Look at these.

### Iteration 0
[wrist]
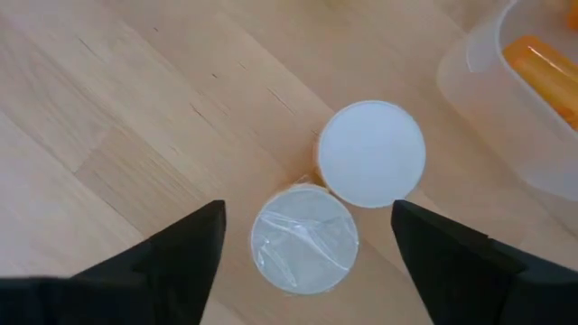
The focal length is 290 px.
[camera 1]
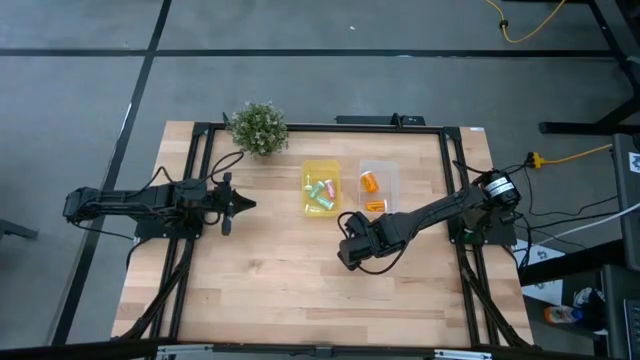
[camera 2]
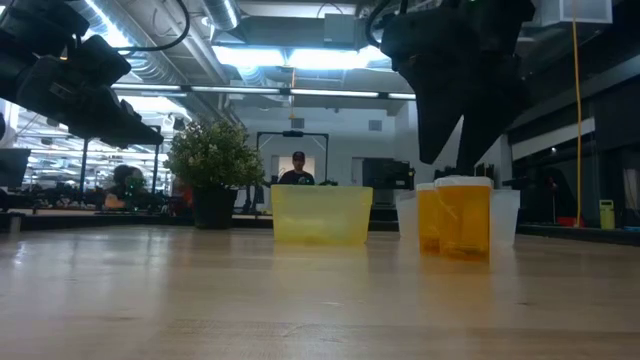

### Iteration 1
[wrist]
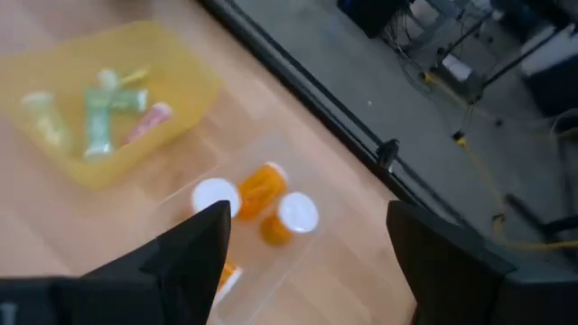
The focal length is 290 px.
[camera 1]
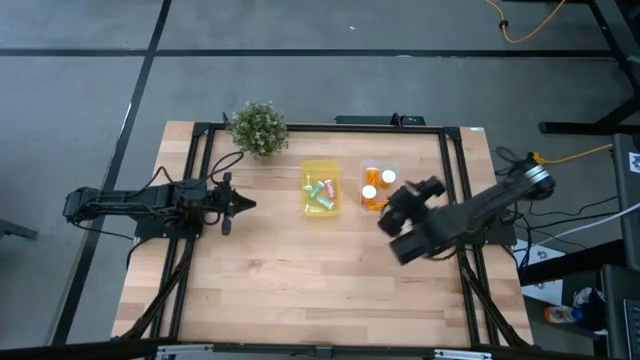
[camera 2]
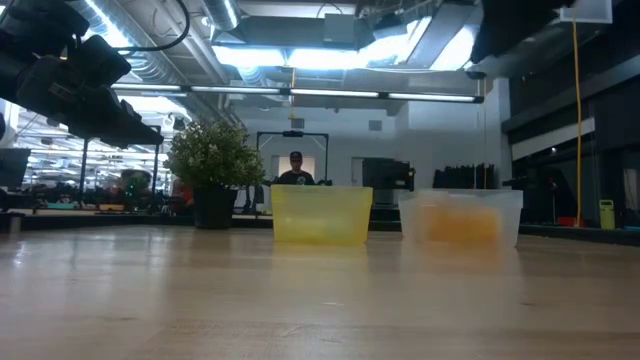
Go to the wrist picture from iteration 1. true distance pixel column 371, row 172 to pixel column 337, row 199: 10.2 cm
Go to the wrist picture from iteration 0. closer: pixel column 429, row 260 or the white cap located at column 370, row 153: Pixel column 429, row 260
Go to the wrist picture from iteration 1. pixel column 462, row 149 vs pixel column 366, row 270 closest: Pixel column 366, row 270
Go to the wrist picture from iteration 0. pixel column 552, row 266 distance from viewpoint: 6.2 cm
